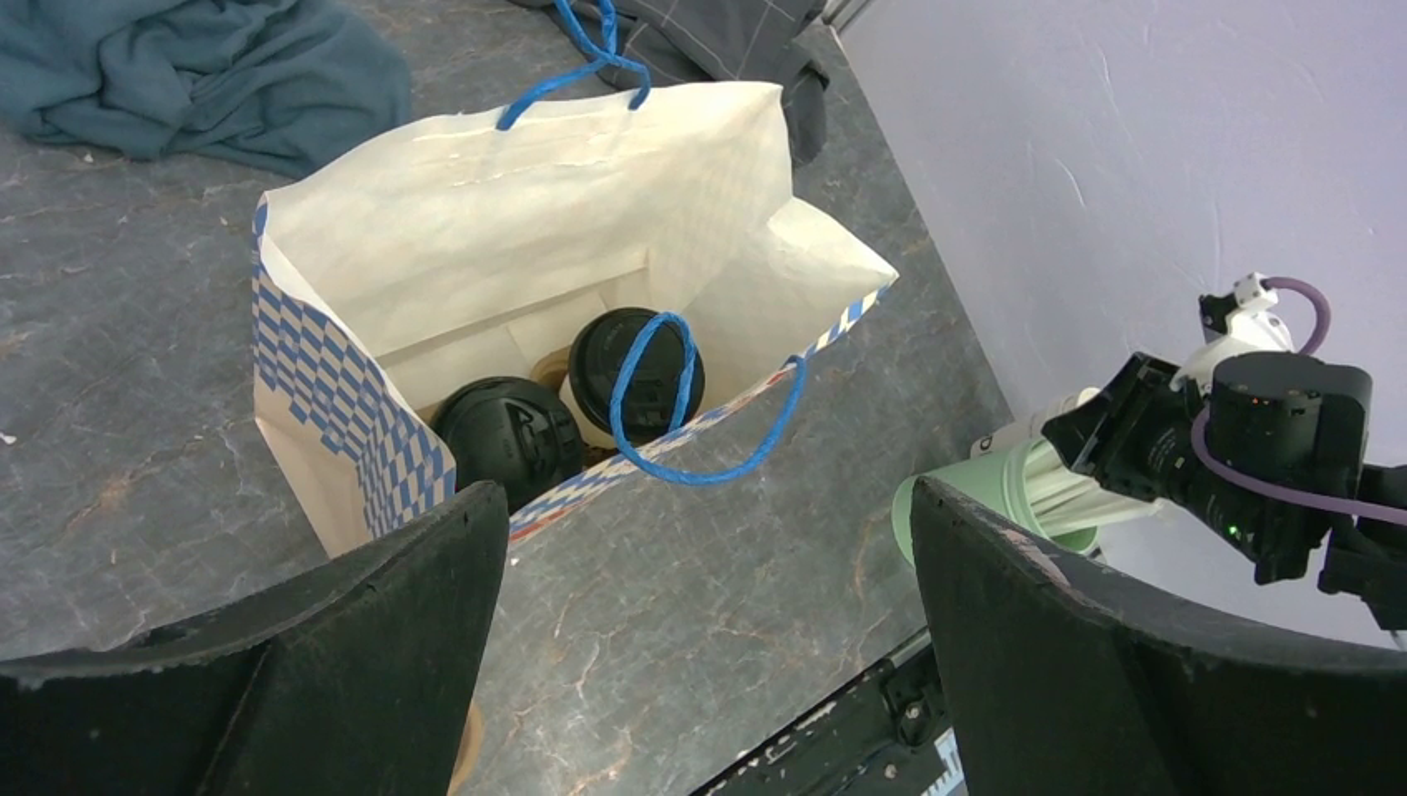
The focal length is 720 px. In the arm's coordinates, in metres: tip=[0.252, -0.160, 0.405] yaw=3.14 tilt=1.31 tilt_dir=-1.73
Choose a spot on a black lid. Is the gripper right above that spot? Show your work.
Black lid: at (608, 335)
Spot straight below the gripper: (410, 630)
Gap right in the picture ≈ 0.073 m
Gap up in the picture ≈ 0.170 m
Picture right, in the arm's axes = (cos(yaw), sin(yaw)) = (cos(3.14), sin(3.14)) = (-1.000, 0.002)
Picture up, in the arm's axes = (-sin(yaw), cos(yaw)) = (-0.002, -1.000)
Move = gap right × picture right + gap up × picture up = 0.073 × (-1.000, 0.002) + 0.170 × (-0.002, -1.000) = (-0.073, -0.170) m
Goal = tip + move = (0.252, -0.160) + (-0.073, -0.170) = (0.179, -0.330) m
Length of the move = √((-0.073)² + (-0.170)²) = 0.185 m
Lined up (within 0.02 m)? 0.185 ≥ 0.02, so no
